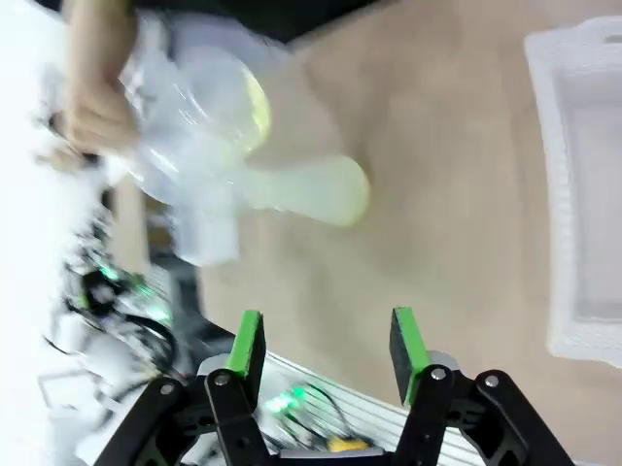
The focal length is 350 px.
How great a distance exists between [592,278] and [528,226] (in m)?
0.091

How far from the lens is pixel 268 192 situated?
1.368ft

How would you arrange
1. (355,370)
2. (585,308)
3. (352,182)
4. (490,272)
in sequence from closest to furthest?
(585,308)
(490,272)
(352,182)
(355,370)

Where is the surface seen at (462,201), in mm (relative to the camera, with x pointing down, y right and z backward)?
(-45, 176, -389)

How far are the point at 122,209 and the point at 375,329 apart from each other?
194.0cm

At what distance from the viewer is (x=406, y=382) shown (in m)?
0.108

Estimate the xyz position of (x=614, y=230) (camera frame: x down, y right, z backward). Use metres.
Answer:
(-0.009, 0.295, -0.253)

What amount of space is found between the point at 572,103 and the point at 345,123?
1.084 feet

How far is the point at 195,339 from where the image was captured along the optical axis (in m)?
2.194

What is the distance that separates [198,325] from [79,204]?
3.458 m

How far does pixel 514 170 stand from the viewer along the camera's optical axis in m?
0.336

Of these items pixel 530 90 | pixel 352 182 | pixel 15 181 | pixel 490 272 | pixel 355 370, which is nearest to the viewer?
pixel 530 90

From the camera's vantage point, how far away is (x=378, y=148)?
0.476 m

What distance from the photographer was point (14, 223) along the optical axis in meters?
3.359

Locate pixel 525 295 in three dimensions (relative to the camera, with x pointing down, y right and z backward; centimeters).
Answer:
(6.1, 23.2, -33.4)

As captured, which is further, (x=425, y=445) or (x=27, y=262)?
(x=27, y=262)

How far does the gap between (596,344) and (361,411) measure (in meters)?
0.584

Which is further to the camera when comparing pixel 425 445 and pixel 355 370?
pixel 355 370

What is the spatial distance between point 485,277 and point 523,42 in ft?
0.907

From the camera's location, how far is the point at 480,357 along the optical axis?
14.83 inches

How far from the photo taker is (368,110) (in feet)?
1.580

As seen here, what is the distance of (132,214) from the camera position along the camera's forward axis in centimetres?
171.8

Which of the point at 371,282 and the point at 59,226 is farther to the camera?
the point at 59,226
